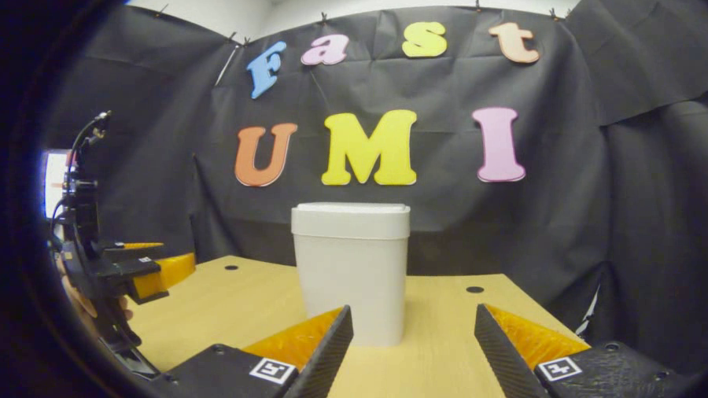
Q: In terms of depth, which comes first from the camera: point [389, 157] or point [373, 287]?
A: Point [373, 287], I think.
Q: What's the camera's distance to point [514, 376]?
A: The depth is 61 mm.
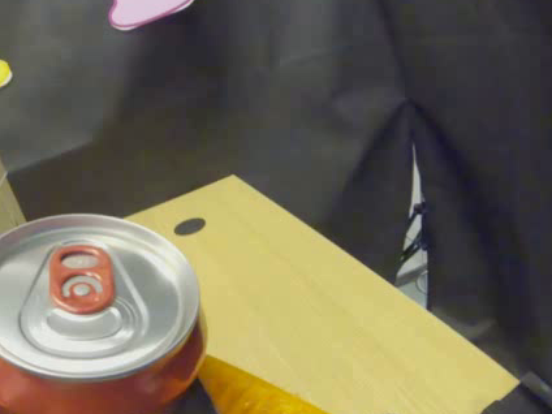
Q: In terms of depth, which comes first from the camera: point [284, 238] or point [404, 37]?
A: Point [284, 238], I think.
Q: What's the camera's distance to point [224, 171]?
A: The depth is 818 mm.
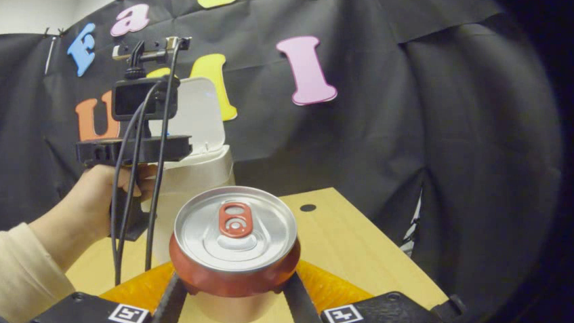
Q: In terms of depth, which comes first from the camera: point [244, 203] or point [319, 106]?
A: Point [244, 203], I think.
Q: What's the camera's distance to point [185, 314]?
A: The depth is 267 mm.
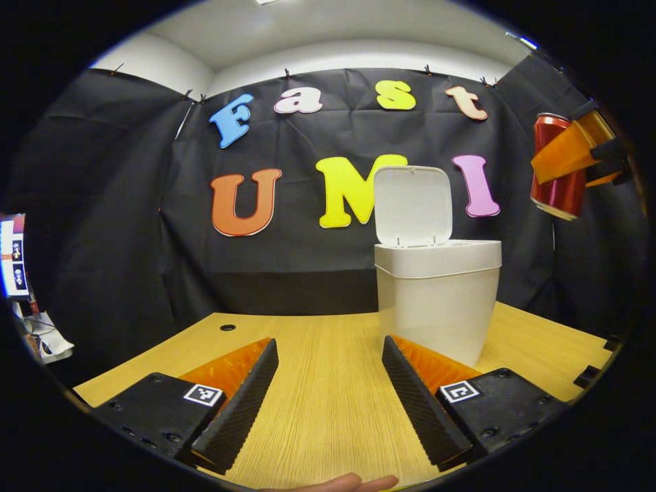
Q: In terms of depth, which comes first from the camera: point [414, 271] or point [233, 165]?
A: Point [414, 271], I think.
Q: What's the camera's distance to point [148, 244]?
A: The depth is 642 mm.
